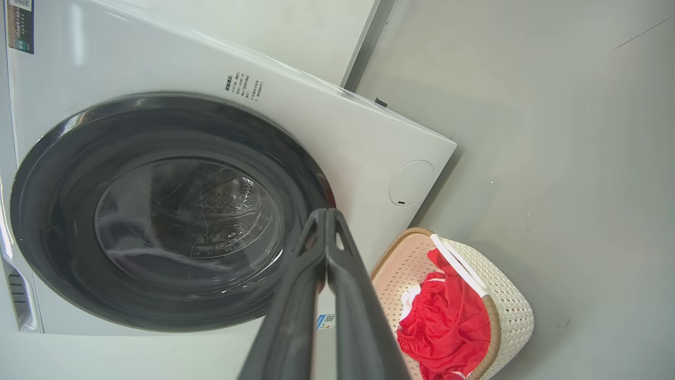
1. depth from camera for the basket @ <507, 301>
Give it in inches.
13.2
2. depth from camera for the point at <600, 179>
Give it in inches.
13.9
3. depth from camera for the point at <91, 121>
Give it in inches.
12.3
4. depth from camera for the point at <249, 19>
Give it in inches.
32.1
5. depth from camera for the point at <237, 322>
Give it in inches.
23.1
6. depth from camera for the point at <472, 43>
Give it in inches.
23.7
